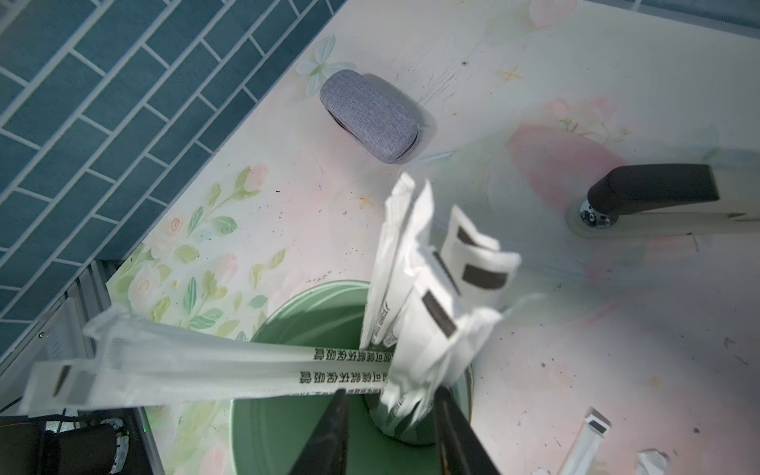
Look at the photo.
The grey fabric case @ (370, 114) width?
59 millimetres
